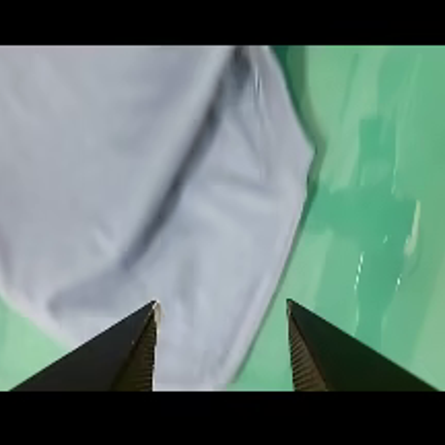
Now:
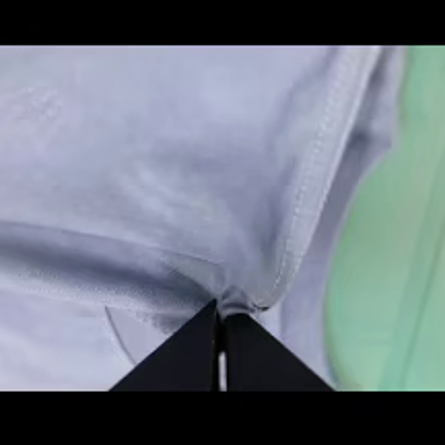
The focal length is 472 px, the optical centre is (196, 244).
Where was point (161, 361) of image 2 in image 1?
on the gripper
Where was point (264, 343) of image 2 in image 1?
on the gripper
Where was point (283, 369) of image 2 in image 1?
on the gripper
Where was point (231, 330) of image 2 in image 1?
on the gripper
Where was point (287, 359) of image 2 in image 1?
on the gripper
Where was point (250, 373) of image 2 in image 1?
on the gripper
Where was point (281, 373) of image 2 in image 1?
on the gripper
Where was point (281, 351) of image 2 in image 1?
on the gripper
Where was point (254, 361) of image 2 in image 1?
on the gripper
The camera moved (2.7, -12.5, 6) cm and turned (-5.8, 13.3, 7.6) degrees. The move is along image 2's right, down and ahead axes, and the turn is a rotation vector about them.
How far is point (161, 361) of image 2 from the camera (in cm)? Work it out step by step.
Same point in image 1: it moves with the camera, so can't triangulate
Estimated depth ≈ 11.8 cm
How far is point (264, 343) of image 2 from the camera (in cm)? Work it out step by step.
Same point in image 1: it moves with the camera, so can't triangulate
Estimated depth ≈ 12.8 cm
